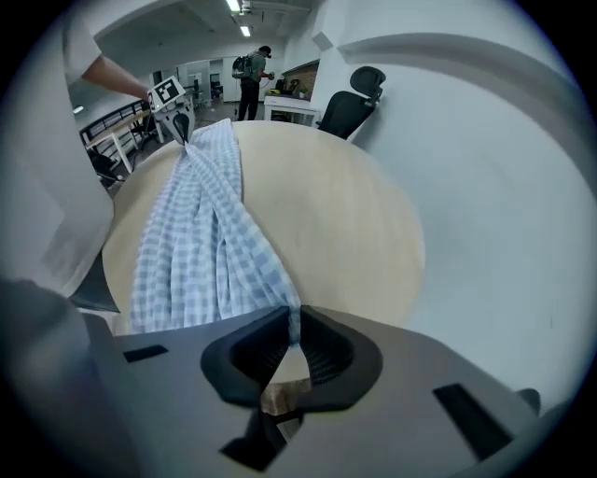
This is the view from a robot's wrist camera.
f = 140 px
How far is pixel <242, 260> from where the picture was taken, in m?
0.175 metres
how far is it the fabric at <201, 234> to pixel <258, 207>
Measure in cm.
11.5 centimetres
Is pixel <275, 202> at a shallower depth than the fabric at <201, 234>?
no
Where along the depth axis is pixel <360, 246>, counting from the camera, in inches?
10.1 inches
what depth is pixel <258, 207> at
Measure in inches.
10.4 inches
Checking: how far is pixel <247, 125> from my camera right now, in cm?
56.0 centimetres
